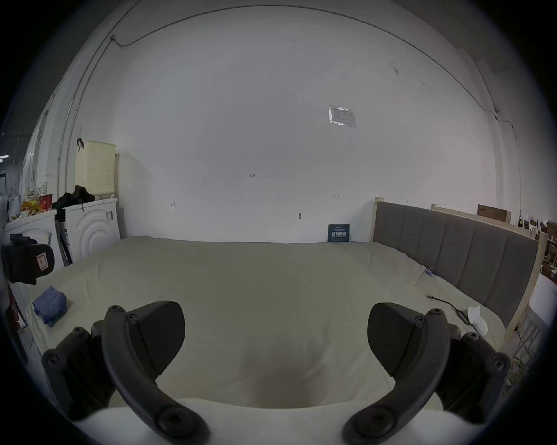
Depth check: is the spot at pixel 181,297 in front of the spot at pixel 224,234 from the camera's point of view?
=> Yep
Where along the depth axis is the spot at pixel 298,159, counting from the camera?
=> 109.7cm
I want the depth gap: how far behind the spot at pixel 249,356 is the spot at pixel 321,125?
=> 76.2cm
